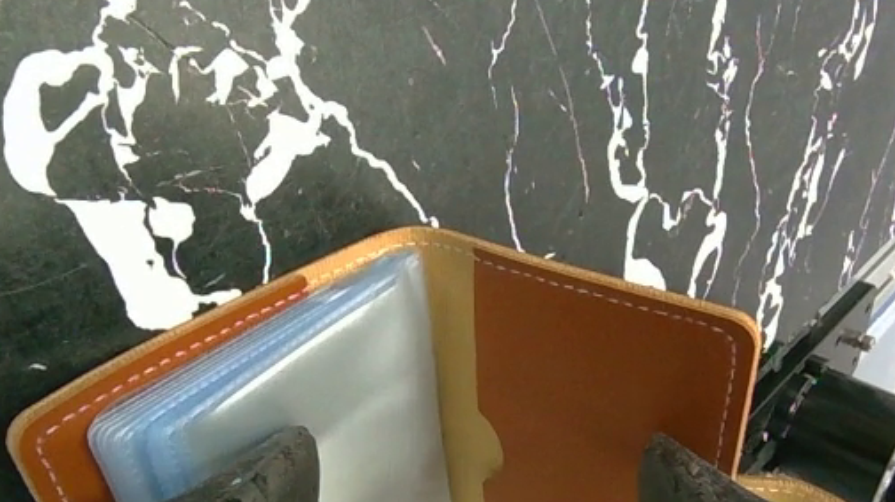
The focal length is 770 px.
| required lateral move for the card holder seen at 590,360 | right |
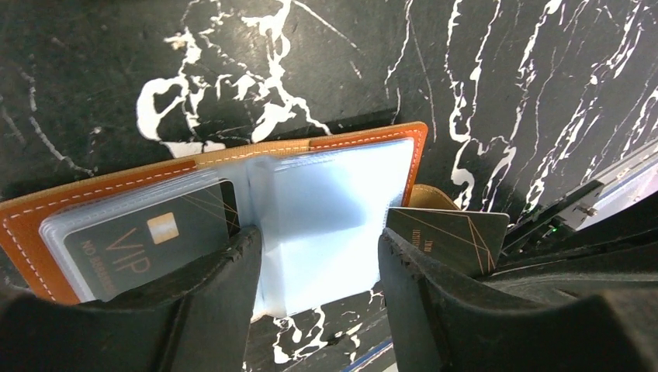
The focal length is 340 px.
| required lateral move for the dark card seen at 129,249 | left |
